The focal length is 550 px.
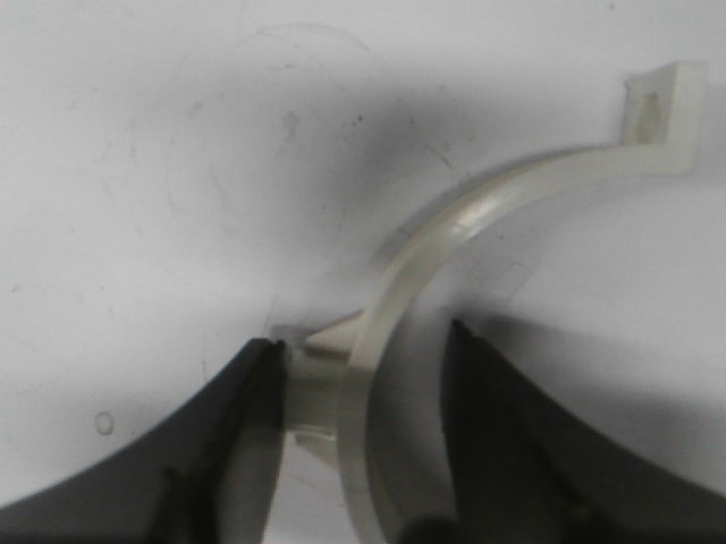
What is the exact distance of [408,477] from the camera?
13.1 centimetres

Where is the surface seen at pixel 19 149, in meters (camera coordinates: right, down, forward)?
(-0.077, -0.022, 0.126)

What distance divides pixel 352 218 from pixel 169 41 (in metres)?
0.06

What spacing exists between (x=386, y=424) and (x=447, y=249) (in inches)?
1.85

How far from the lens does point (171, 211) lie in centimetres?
12.6

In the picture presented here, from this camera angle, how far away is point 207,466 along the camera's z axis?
71 millimetres

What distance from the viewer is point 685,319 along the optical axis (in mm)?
124

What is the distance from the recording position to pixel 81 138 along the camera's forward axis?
0.12m

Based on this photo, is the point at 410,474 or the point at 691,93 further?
the point at 410,474

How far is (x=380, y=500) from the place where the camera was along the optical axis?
122 millimetres

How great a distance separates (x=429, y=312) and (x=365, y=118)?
0.149ft

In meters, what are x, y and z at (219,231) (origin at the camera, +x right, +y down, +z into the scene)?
(-0.033, -0.003, 0.126)

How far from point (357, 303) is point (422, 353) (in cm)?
1.9

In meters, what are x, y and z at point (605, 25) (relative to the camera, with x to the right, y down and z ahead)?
(0.051, -0.047, 0.118)

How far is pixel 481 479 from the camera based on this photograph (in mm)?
97

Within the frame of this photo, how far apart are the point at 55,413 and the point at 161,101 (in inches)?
3.04

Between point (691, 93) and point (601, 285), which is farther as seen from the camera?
point (601, 285)

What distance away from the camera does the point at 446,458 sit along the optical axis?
13.0 cm

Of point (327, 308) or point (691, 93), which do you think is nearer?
point (691, 93)

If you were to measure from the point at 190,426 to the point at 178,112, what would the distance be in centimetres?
7.1

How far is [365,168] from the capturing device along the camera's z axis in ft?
0.40
